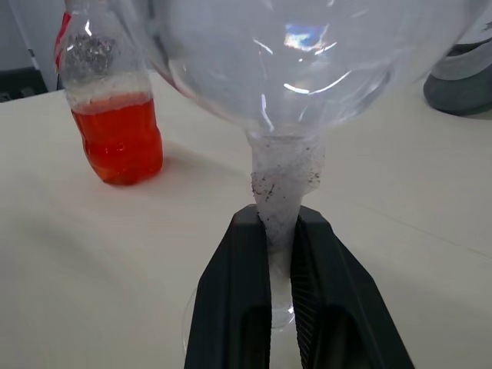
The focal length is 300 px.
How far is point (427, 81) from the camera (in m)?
0.379
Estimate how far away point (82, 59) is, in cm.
21.4
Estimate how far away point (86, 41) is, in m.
0.212
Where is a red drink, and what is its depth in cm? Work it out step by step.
Pixel: (117, 126)
Edges: (110, 98), (130, 184)
Apparent span = √((130 - 110)² + (184 - 98)²) = 88 px
True span ≈ 7.6 cm
Depth = focal length · true span / apparent span = 300 · 7.6 / 88 = 25.9 cm
